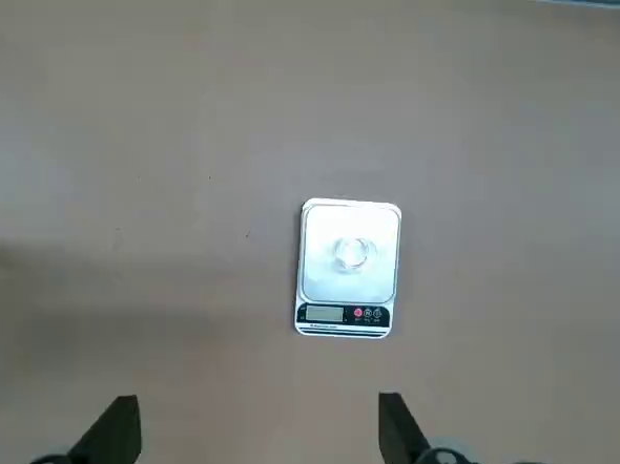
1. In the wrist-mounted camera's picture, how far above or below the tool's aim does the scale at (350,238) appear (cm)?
up: 3
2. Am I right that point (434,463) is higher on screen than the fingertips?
no
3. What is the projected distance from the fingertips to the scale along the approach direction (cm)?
43
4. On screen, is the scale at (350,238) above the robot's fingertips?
yes
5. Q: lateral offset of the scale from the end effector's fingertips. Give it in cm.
right: 10
